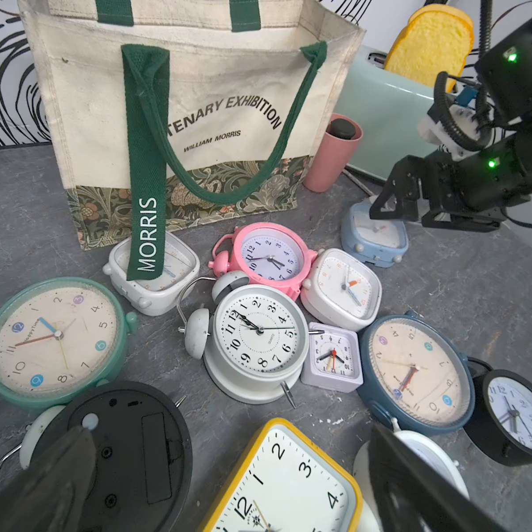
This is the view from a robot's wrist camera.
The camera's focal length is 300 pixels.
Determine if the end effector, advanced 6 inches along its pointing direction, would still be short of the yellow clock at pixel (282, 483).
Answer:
no
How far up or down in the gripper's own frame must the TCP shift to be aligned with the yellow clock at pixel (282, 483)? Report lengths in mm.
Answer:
The up/down move of the end effector in its own frame that lines it up with the yellow clock at pixel (282, 483) is 181 millimetres down.
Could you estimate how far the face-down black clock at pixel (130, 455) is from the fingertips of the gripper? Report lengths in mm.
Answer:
Distance from the claw tips to the face-down black clock at pixel (130, 455) is estimated at 176 millimetres.
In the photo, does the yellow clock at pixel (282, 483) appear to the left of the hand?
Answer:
no
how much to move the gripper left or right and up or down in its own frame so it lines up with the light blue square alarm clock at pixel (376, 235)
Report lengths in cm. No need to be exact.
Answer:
In the tool frame, pointing the fingers straight at the light blue square alarm clock at pixel (376, 235) calls for a shift of 22 centimetres to the right and 7 centimetres down.
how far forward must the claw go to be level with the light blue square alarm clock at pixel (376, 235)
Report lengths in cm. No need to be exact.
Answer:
Moving straight along its axis, the tool tip reaches the level of the light blue square alarm clock at pixel (376, 235) after 36 centimetres.
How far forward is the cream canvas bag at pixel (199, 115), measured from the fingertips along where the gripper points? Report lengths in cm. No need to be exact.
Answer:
Ignoring sideways offset, the cream canvas bag at pixel (199, 115) is ahead of the fingertips along the approach axis by 27 centimetres.
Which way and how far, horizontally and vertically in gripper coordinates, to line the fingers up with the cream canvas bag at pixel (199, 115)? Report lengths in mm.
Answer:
To line the gripper up with the cream canvas bag at pixel (199, 115) in its own frame, it should move 31 millimetres to the left and 82 millimetres up.
